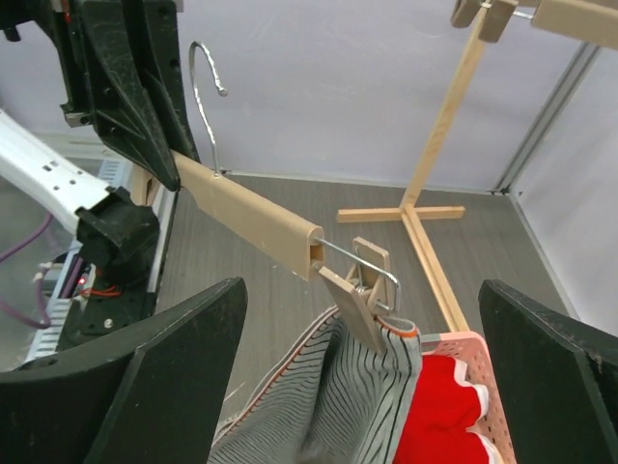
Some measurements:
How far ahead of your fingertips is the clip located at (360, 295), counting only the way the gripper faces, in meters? Approximately 0.014 meters.
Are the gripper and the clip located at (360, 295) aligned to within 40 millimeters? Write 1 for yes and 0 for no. 1
